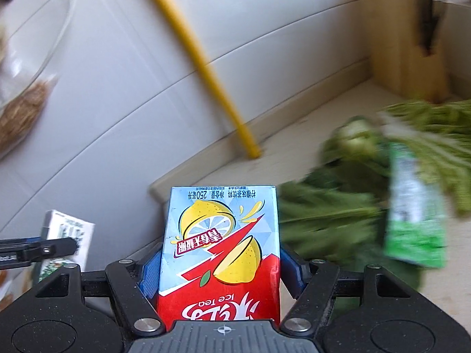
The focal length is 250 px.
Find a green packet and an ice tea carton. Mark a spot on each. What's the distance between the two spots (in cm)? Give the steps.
Green packet: pixel (415, 233), depth: about 19.2 cm
Ice tea carton: pixel (219, 267), depth: about 11.8 cm
Gap across the image: about 18.3 cm
Depth gap = 19.2 - 11.8 = 7.4 cm
Distance = sqrt(gap across the image^2 + depth gap^2) = sqrt(18.3^2 + 7.4^2) = 19.7 cm
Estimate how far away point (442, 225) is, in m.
0.187
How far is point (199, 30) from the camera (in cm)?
32.3
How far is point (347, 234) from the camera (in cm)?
21.9
